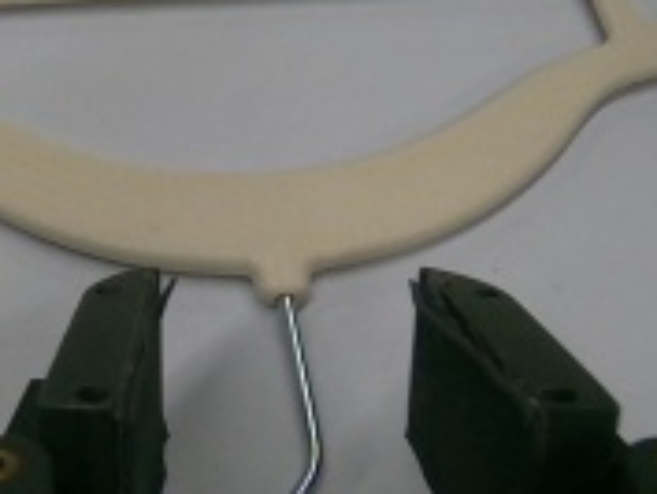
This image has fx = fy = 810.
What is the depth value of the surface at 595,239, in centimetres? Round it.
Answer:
The surface at 595,239 sits about 14 centimetres away.
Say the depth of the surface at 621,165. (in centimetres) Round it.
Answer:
It's roughly 15 centimetres from the lens.
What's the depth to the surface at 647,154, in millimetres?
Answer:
I'd estimate 156 millimetres.
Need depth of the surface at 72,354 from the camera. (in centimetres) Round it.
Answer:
8 centimetres.
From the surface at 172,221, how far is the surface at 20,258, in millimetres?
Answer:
25 millimetres
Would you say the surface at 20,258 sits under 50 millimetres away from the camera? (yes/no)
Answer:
No
